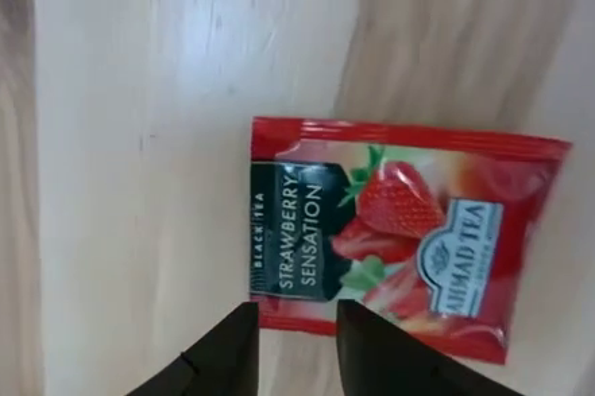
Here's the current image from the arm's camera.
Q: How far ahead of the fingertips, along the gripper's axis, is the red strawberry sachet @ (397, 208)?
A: That'd be 18 mm.
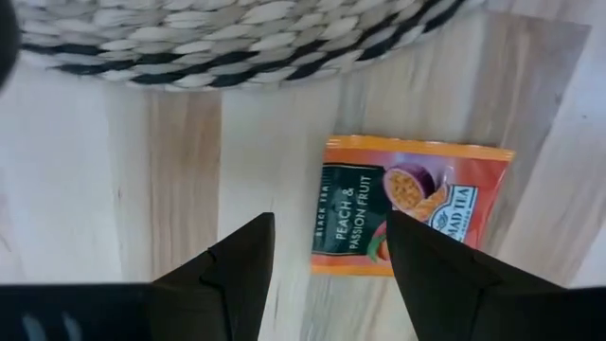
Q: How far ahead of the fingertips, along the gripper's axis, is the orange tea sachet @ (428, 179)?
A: That'd be 22 mm.
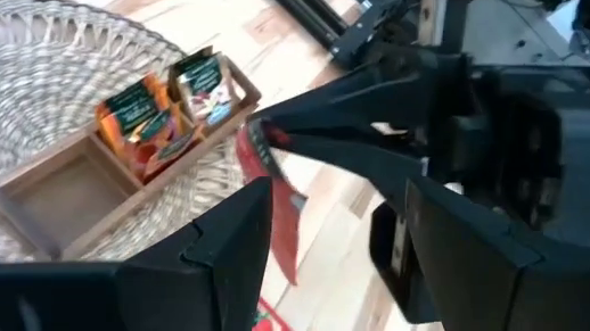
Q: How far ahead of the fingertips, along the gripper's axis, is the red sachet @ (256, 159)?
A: That'd be 28 mm.
